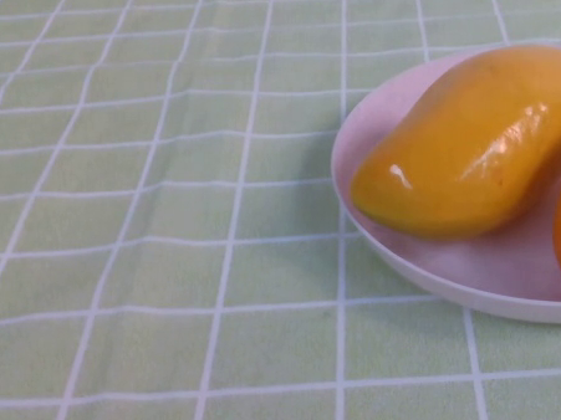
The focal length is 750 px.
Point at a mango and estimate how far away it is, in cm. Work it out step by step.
Position in the image: (494, 132)
Endpoints: (425, 93), (539, 197)
Span in the image = sqrt((539 - 425)^2 + (197 - 93)^2) = 154 px
True span: about 6.2 cm
Distance = focal length * true span / span in the image = 750 * 6.2 / 154 = 30.2 cm
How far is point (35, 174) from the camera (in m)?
0.36
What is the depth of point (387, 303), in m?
0.28
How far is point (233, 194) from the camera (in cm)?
33.8
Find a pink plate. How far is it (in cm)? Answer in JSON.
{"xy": [505, 273], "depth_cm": 29.0}
